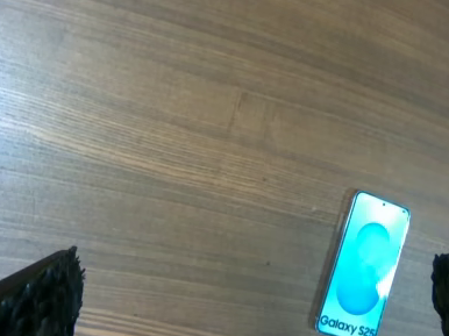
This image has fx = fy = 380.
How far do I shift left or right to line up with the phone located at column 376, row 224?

4.6 inches right.

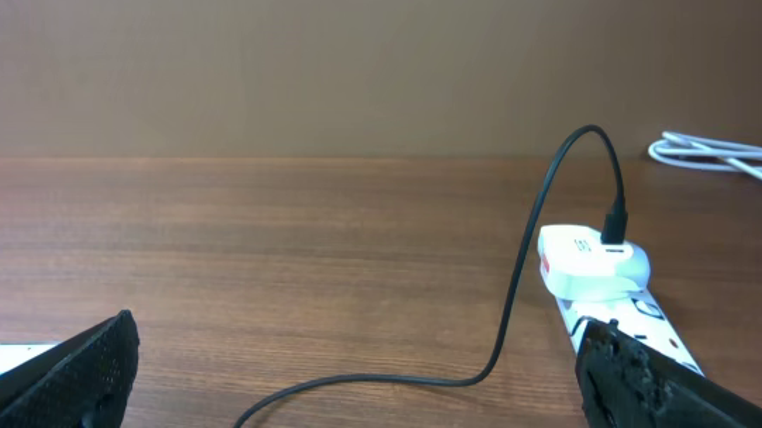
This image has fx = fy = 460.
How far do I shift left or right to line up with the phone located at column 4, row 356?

10.3 inches left.

